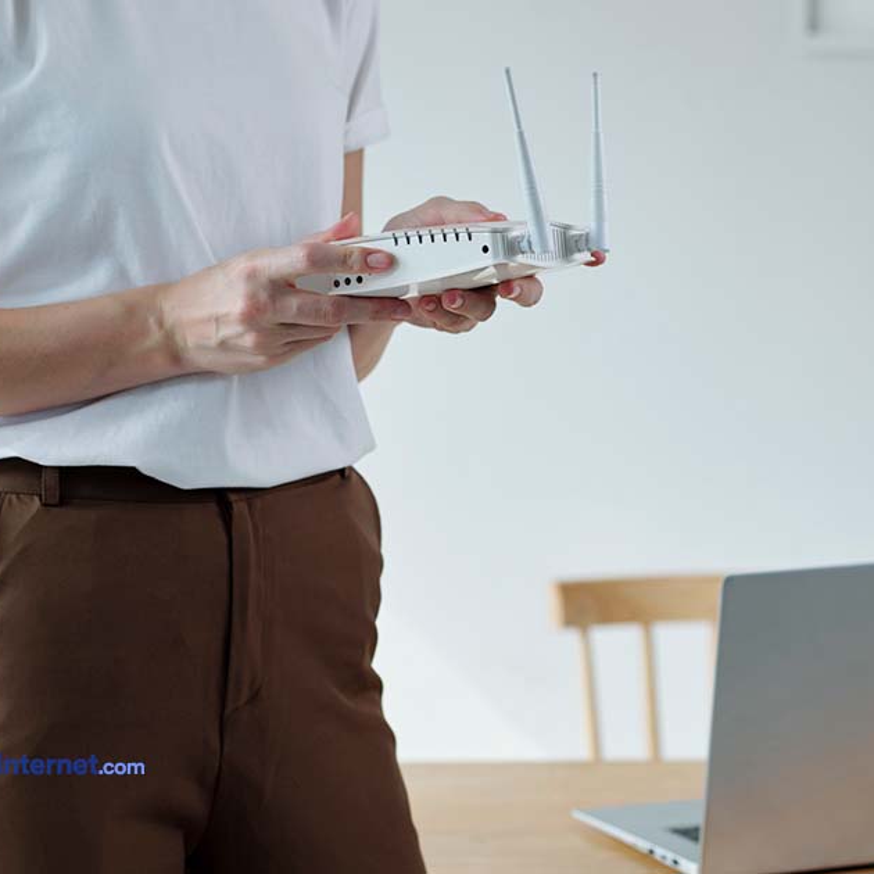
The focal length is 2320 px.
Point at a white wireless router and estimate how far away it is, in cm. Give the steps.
Location: (480, 240)
Opposite edges: (307, 290), (604, 186)
Apparent size = sqrt((604 - 307)^2 + (290 - 186)^2) = 315 px
Physical size ≈ 16.0 cm
Distance from the camera = focal length * physical size / apparent size = 2320 * 16.0 / 315 = 117.8 cm
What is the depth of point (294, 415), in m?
1.28
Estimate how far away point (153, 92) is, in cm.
123.0
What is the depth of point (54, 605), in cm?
117.2
